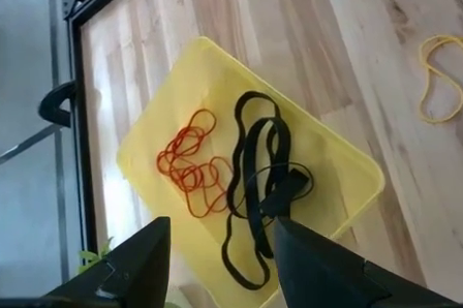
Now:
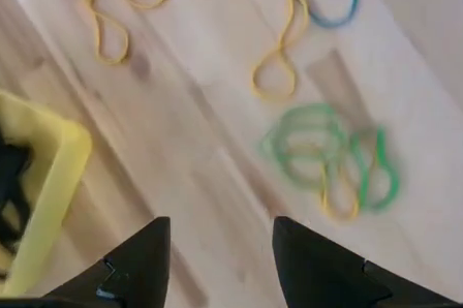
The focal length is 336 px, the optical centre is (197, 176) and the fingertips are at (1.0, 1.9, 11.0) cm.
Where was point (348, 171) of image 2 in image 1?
out of view
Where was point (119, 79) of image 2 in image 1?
[436, 139]
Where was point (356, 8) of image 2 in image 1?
out of view
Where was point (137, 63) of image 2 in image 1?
out of view
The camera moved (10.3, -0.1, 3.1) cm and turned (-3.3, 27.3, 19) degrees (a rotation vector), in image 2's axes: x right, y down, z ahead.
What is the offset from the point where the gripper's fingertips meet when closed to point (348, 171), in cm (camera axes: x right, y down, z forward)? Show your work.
Match in image 1: out of view, so can't triangulate
Depth by eye ≈ 28.8 cm
Right of the camera = (x - centre x) * depth / focal length = (348 - 197) * 28.8 / 336 = 12.9 cm
Down from the camera = (y - centre y) * depth / focal length = (171 - 176) * 28.8 / 336 = -0.4 cm
Offset = (right, down, depth) - fingertips = (12.9, -0.4, 28.8) - (1.0, 1.9, 11.0) = (11.9, -2.3, 17.8) cm
Between the fingers? no
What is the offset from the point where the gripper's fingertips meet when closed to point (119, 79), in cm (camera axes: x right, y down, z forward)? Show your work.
Match in image 1: (436, 139)
Lens distortion: small
Without the rotation = (436, 139) rotated by (3.3, -27.3, -19) degrees = (226, 87)
Disparity in x = 226 - 119 = 107 px
Pixels from centre = 226 - 197 = 29 px
Depth = (focal length * move right - pixels from centre * move ahead) / disparity = (336 * 10.3 - 29 * 3.1) / 107 = (3460.8 - 89.9) / 107 = 3370.9 / 107 = 31.5 cm
Right of the camera = (x - centre x) * depth / focal length = (119 - 197) * 31.5 / 336 = -7.3 cm
Down from the camera = (y - centre y) * depth / focal length = (79 - 176) * 31.5 / 336 = -9.1 cm
Offset = (right, down, depth) - fingertips = (-7.3, -9.1, 31.5) - (1.0, 1.9, 11.0) = (-8.3, -11.0, 20.5) cm
Between the fingers? no
